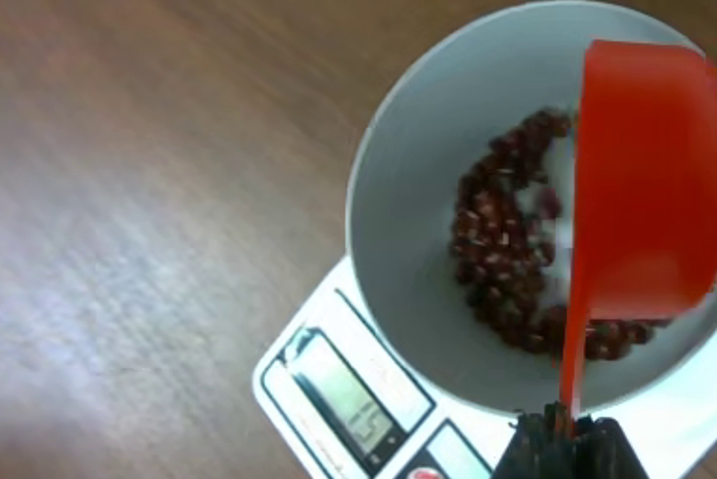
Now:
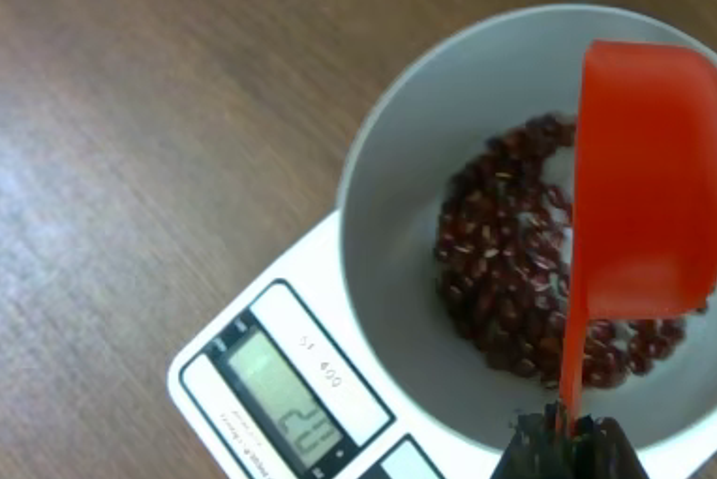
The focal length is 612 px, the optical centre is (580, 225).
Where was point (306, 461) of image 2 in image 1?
[365, 448]
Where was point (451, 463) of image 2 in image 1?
[486, 441]
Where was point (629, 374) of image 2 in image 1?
[633, 344]
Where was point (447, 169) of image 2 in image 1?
[455, 172]
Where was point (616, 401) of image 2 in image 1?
[624, 370]
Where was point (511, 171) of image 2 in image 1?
[513, 168]
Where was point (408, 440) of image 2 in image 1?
[448, 424]
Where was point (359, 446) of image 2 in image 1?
[407, 432]
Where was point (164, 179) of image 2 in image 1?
[245, 216]
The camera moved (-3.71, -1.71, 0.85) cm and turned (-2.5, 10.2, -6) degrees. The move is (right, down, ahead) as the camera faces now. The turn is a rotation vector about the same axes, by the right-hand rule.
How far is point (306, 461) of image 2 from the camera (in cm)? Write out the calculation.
In image 1: (365, 448)
Lens distortion: small
With the camera's turn undone = (365, 448) rotated by (2.5, -10.2, 6) degrees = (214, 405)
Shift in x = 214 - 306 = -92 px
Pixels from centre = 214 - 580 = -366 px
Depth = (focal length × move right - pixels from centre × move ahead) / shift = (612 × (-3.71) - (-366) × 0.85) / (-92) = (-2270.52 - (-311.1)) / (-92) = -1959.42 / (-92) = 21.3 cm
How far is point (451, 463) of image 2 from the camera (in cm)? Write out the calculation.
In image 1: (486, 441)
Lens distortion: small
With the camera's turn undone = (486, 441) rotated by (2.5, -10.2, 6) degrees = (351, 404)
Shift in x = 351 - 451 = -100 px
Pixels from centre = 351 - 580 = -229 px
Depth = (focal length × move right - pixels from centre × move ahead) / shift = (612 × (-3.71) - (-229) × 0.85) / (-100) = (-2270.52 - (-194.65)) / (-100) = -2075.87 / (-100) = 20.8 cm
